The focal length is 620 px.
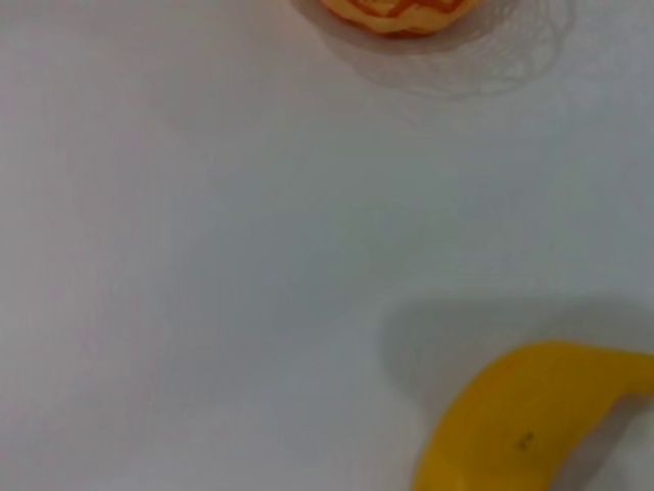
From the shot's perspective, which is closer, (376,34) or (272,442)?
(272,442)

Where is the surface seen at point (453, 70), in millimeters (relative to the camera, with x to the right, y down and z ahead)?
(54, -80, 281)

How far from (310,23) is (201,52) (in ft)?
0.173

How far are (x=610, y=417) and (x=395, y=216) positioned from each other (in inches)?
4.13

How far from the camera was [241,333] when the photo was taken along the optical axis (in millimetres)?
228

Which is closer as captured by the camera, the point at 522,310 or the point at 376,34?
the point at 522,310

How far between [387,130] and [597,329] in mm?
116

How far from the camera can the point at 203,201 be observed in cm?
25.4

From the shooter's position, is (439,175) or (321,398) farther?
(439,175)

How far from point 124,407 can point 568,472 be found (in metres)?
0.152

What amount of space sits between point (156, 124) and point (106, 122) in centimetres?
2.2

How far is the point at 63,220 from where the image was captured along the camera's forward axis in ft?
0.825

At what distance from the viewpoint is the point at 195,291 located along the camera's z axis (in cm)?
23.7

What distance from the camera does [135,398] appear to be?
0.219 m

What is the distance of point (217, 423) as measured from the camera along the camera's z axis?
214mm

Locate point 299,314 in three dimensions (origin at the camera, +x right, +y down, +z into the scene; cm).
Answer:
(-1.3, 2.5, 23.1)

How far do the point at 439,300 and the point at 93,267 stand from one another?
13.4 cm

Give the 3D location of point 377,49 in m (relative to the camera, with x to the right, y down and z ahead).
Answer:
(0.020, -0.091, 0.287)

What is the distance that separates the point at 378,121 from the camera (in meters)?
0.269

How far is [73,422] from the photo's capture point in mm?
216

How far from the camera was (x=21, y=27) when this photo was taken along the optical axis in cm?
29.7
